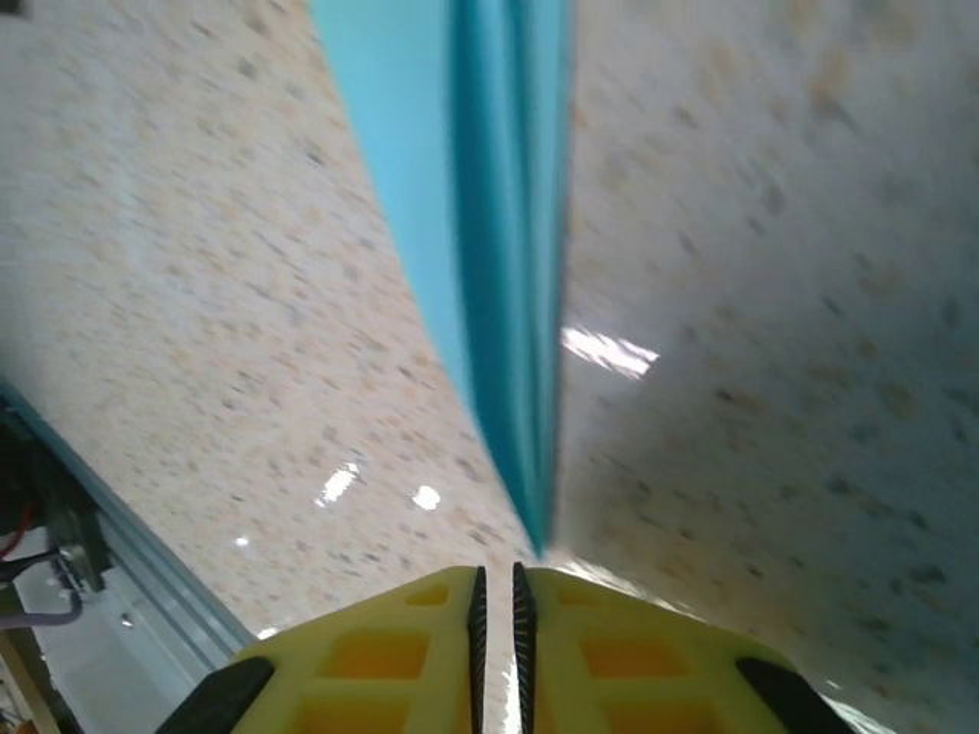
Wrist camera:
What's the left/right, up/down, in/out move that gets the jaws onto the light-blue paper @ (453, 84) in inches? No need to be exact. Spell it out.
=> zero inches to the left; three inches up; one inch forward
